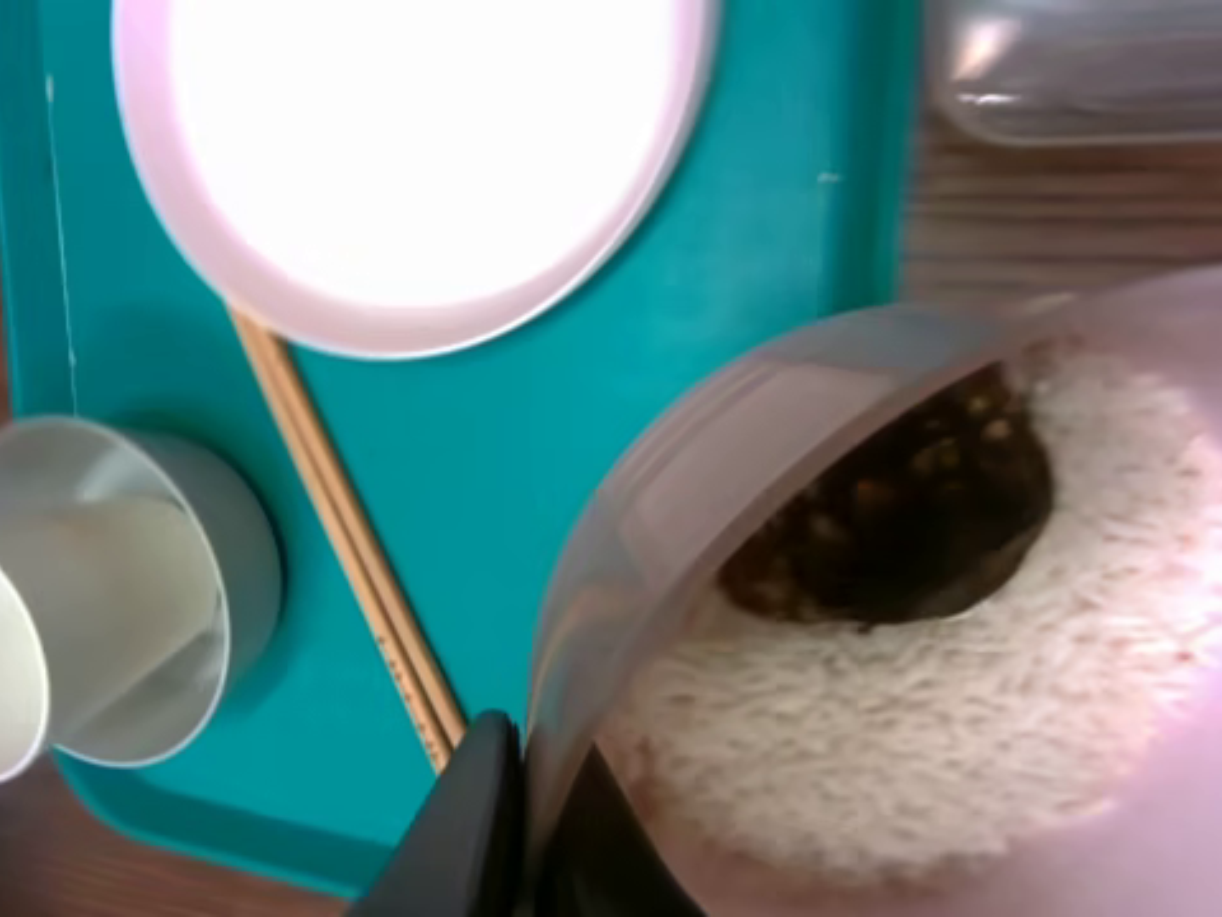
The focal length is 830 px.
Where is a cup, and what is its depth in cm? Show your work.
Location: (26, 610)
Edge pixels: (26, 514), (53, 741)
Size in pixels = sqrt((53 - 26)^2 + (741 - 514)^2) = 229 px
True size: about 6.5 cm
Depth = focal length * true size / size in pixels = 830 * 6.5 / 229 = 23.6 cm
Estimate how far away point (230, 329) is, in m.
0.291
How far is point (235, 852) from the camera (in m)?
0.312
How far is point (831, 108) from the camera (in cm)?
21.9
